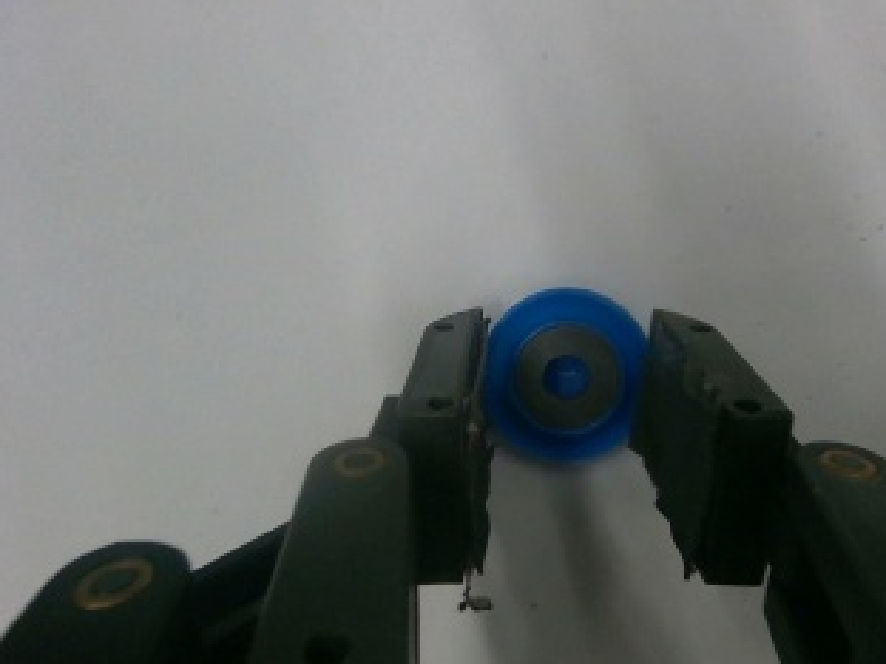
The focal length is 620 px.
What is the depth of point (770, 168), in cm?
11.6
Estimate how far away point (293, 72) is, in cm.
12.0
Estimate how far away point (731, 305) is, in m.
0.113
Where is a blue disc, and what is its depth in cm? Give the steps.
Position in the image: (566, 339)
Edges: (548, 455), (577, 290)
Size in the image = √((577 − 548)² + (455 − 290)²) = 168 px
True size ≈ 2.4 cm
Distance = focal length × true size ÷ size in the image = 620 × 2.4 ÷ 168 = 8.9 cm
